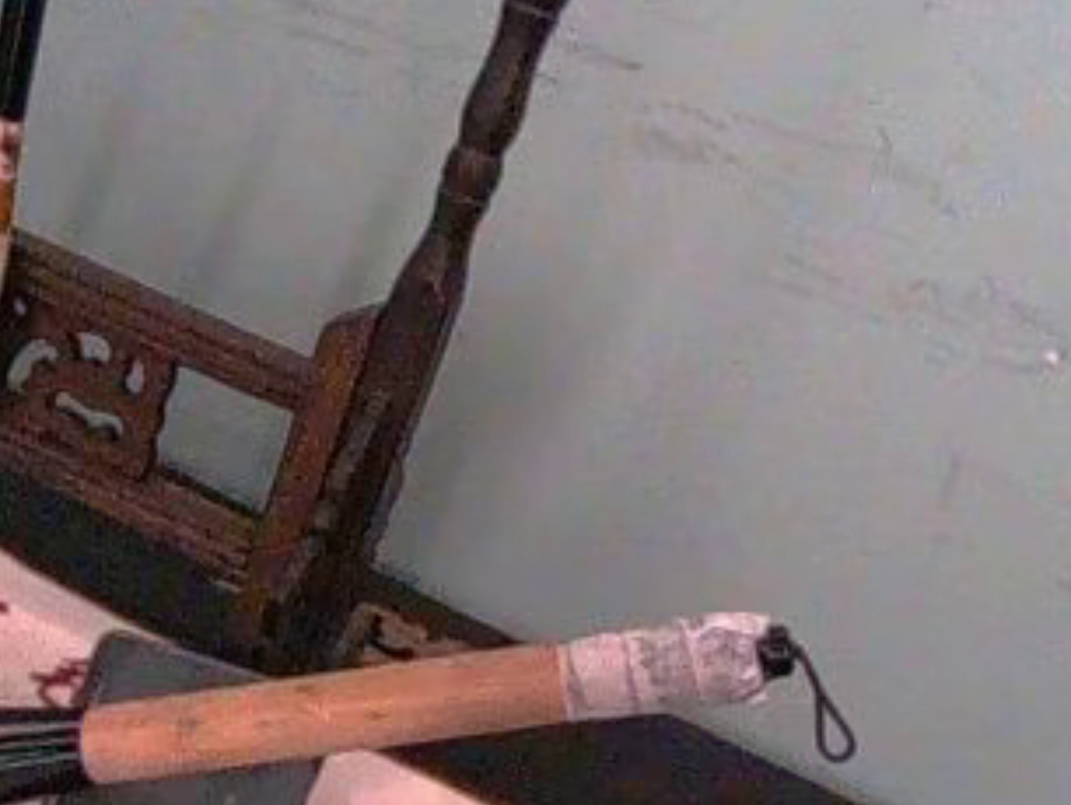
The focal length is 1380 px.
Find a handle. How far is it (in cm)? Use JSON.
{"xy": [701, 659], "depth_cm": 21.3}
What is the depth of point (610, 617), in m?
0.449
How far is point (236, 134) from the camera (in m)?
0.427
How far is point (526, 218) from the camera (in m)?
0.411
